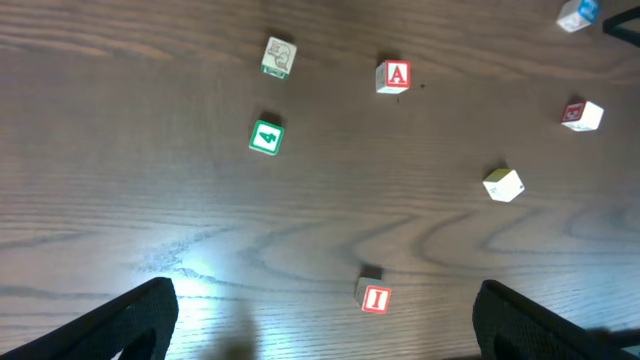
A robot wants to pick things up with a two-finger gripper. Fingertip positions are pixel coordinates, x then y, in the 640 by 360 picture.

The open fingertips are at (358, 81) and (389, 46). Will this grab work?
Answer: No

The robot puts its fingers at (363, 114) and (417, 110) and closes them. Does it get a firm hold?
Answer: No

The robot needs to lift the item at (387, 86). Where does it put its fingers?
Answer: [[361, 80], [415, 78]]

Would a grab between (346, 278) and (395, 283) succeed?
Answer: Yes

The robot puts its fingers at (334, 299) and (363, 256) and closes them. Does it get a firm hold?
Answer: No

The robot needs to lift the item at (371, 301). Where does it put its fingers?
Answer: [[366, 317], [377, 266]]

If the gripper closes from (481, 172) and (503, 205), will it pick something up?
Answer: Yes

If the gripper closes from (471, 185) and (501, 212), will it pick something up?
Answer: No

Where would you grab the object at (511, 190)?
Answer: [[480, 206], [514, 165]]

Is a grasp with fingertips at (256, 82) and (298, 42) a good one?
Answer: Yes

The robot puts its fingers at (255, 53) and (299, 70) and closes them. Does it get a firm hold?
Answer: Yes

